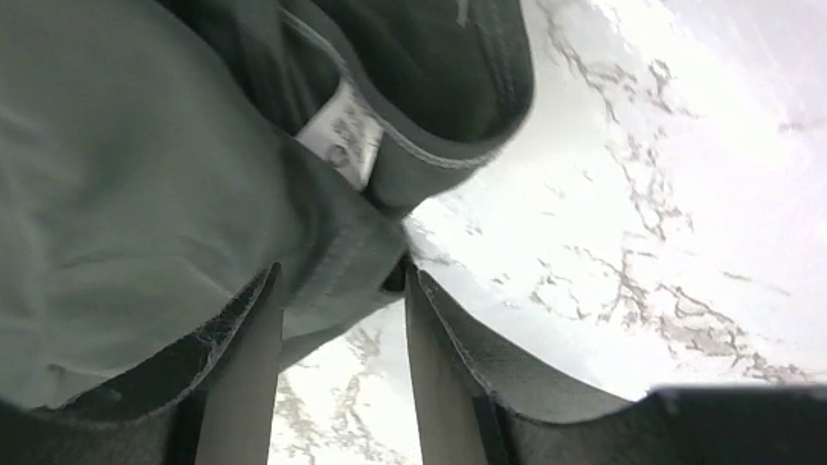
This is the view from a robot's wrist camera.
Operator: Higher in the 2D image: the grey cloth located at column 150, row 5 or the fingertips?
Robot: The grey cloth located at column 150, row 5.
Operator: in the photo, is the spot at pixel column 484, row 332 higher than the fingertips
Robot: No.
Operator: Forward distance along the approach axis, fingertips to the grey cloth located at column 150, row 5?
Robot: 5.6 cm.
